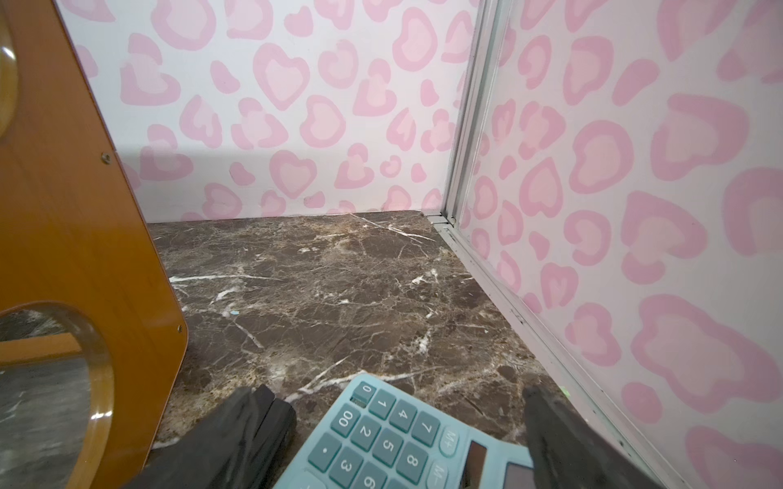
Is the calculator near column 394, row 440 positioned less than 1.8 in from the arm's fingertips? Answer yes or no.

no

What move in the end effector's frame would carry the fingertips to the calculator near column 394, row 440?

0.1 in right, then 3.7 in down, then 1.6 in forward

